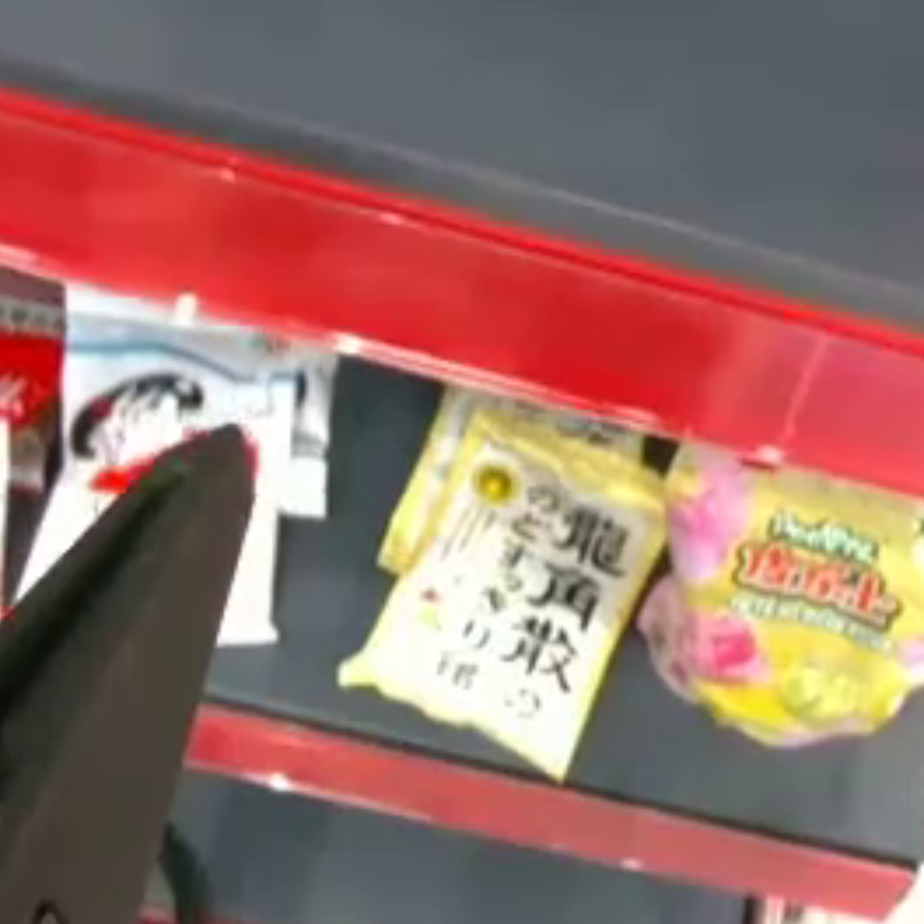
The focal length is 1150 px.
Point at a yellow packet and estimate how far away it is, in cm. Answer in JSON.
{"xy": [512, 600], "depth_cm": 63.7}
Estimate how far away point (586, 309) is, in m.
0.267
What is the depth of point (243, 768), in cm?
62.7
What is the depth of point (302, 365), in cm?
66.8
